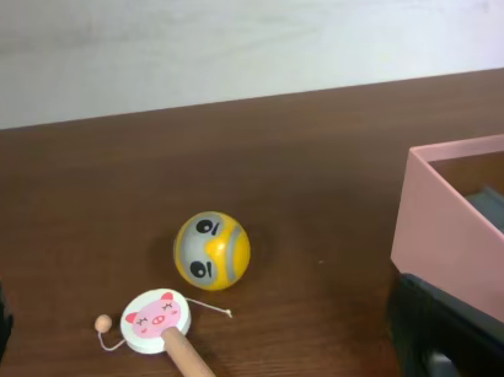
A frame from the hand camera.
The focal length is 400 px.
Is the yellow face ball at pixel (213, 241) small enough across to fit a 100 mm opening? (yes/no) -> yes
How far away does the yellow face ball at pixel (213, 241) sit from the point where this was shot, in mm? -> 281 mm
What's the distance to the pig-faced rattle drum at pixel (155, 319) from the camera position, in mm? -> 281 mm
